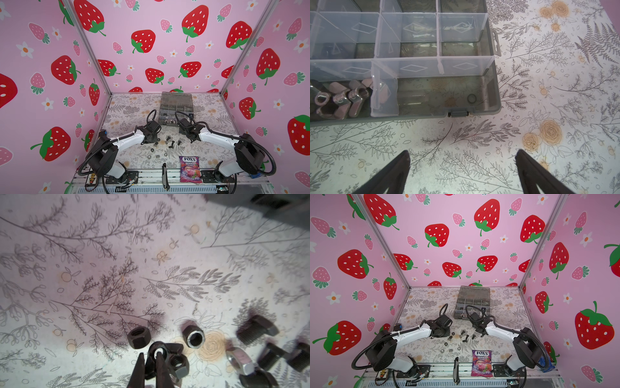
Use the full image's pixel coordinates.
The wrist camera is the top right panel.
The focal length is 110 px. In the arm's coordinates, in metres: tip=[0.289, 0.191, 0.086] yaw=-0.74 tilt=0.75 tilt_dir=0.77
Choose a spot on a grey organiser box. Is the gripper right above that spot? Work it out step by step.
Grey organiser box: pixel (497, 101)
Where the gripper would land: (459, 144)
Offset right in the image ≈ 0.047 m
Offset up in the image ≈ 0.054 m
Image right, in the arm's axes = (cos(yaw), sin(yaw)) = (cos(-0.74), sin(-0.74)) = (0.738, -0.674)
Image up, in the arm's axes = (-sin(yaw), cos(yaw)) = (0.674, 0.738)
Move = offset right × image right + offset up × image up = 0.047 × (0.738, -0.674) + 0.054 × (0.674, 0.738) = (0.071, 0.008) m
Target = tip + move = (0.289, 0.191) + (0.071, 0.008) = (0.360, 0.199) m
Distance to move = √(0.071² + 0.008²) = 0.071 m
Lined up (within 0.02 m)? 0.071 ≥ 0.02, so no
